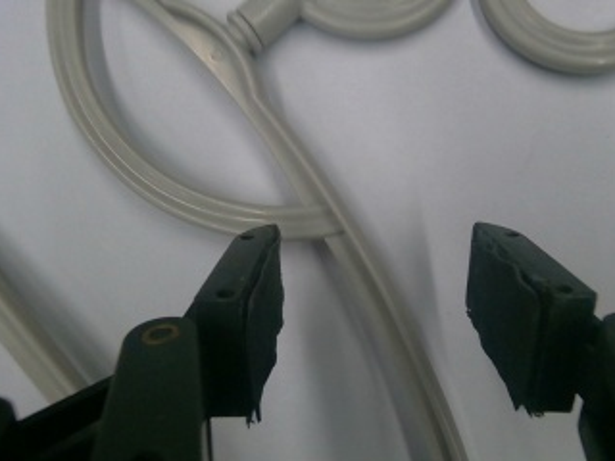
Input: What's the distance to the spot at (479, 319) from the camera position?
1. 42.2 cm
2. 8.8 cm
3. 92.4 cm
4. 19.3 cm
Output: 2.
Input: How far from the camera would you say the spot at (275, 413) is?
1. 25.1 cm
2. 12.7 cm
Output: 2.
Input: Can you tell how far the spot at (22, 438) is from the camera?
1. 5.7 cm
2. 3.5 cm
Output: 1.
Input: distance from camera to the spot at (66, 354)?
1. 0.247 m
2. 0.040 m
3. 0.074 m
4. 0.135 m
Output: 4.
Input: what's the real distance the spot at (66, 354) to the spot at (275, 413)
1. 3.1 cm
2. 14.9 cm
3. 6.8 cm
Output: 3.
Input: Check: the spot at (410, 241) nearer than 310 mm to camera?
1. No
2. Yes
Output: 2.
